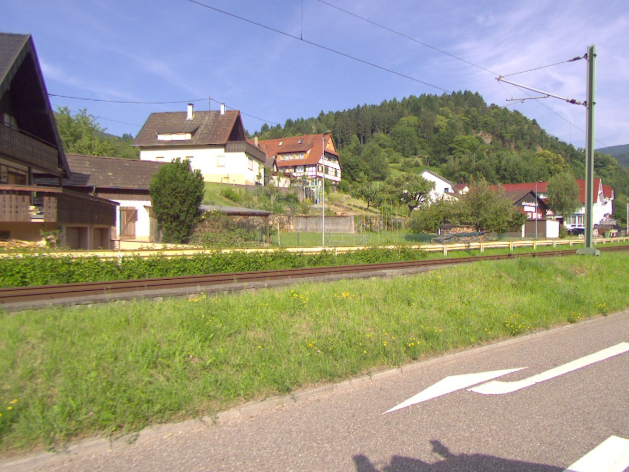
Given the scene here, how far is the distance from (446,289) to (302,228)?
3475cm

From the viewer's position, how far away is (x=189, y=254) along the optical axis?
46.0 ft

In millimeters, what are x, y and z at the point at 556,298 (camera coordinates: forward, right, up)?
(8972, 4823, -1196)

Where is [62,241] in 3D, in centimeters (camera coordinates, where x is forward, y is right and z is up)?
(1858, -1000, -19)

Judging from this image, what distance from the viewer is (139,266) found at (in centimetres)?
1276

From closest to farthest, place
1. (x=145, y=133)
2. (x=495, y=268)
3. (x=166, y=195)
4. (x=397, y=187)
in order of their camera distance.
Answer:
(x=495, y=268) → (x=166, y=195) → (x=145, y=133) → (x=397, y=187)

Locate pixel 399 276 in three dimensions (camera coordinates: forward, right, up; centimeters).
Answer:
(798, 149, -68)

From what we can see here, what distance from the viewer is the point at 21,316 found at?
495cm

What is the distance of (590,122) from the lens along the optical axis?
16.1 m

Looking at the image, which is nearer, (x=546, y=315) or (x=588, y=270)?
(x=546, y=315)

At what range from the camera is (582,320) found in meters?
8.01

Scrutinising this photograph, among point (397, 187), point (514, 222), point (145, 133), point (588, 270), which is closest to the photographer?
point (588, 270)

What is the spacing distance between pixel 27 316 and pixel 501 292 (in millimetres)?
7722

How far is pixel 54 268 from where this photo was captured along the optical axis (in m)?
11.4

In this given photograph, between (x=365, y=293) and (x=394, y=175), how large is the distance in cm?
5944

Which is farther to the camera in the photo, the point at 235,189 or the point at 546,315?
the point at 235,189

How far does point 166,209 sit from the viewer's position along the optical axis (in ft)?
87.6

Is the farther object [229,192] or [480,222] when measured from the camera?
[480,222]

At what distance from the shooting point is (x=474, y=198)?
151 feet

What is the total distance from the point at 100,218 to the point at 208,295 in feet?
64.5

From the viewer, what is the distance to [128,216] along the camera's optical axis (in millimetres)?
29765

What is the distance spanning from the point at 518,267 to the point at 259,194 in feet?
118

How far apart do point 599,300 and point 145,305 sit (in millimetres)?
8860
